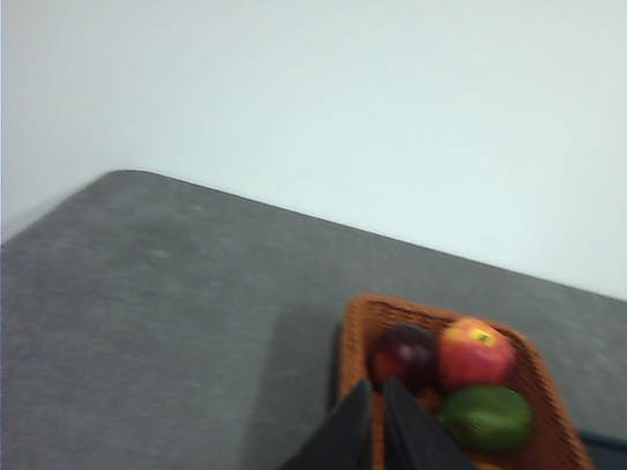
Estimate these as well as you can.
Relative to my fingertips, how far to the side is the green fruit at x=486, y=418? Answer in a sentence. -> The arm's lateral step to align the jaws with the green fruit at x=486, y=418 is 8.5 centimeters to the right.
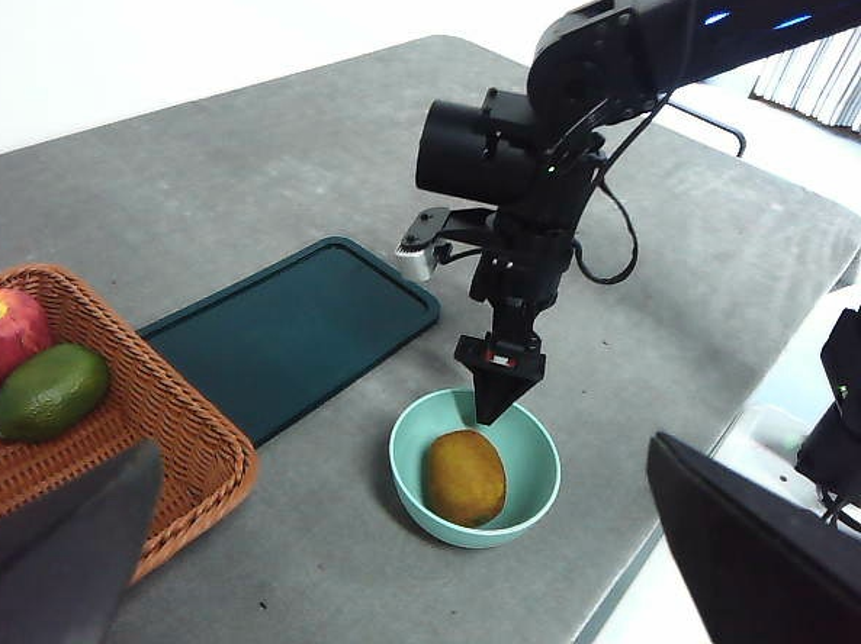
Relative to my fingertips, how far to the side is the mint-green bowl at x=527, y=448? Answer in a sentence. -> The arm's lateral step to align the jaws with the mint-green bowl at x=527, y=448 is 8.9 centimeters to the right.
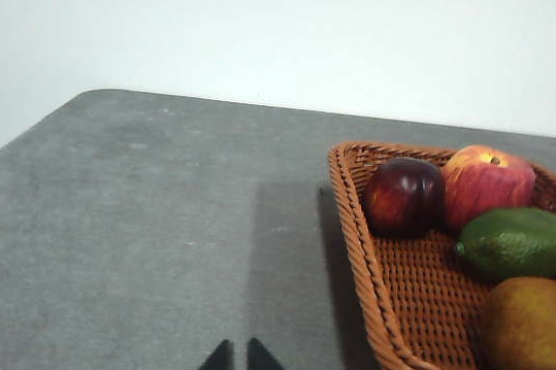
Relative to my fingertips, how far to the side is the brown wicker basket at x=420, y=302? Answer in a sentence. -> The arm's lateral step to align the jaws with the brown wicker basket at x=420, y=302 is 12.2 centimeters to the right.
